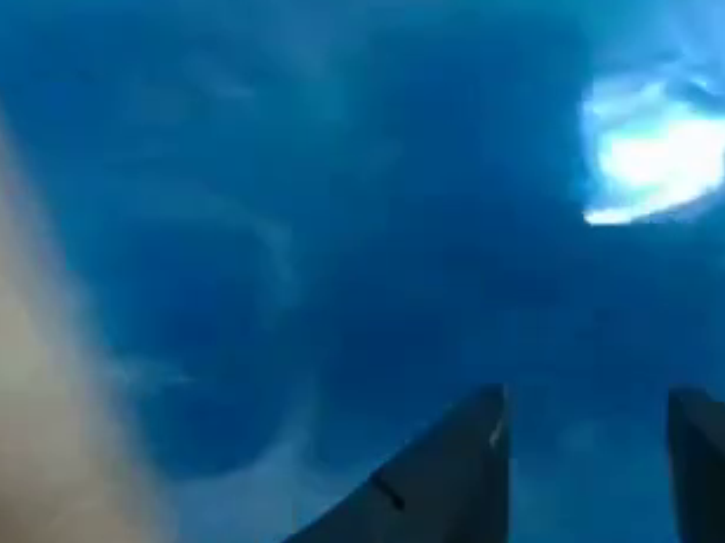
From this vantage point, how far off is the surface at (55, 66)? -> Depth: 12.4 centimeters.
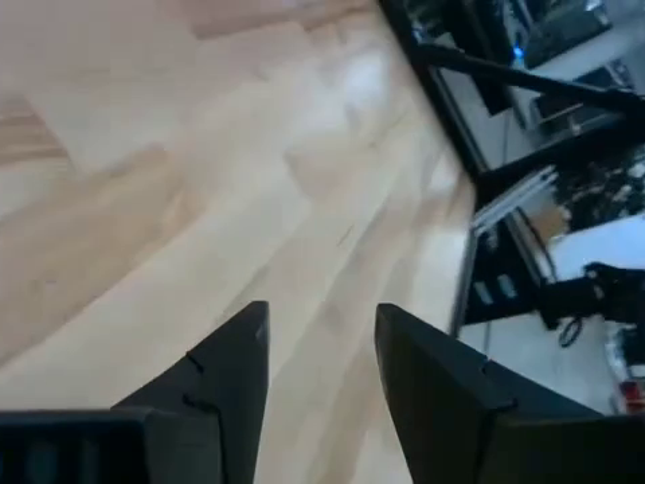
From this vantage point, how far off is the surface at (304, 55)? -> Depth: 38.2 centimeters.
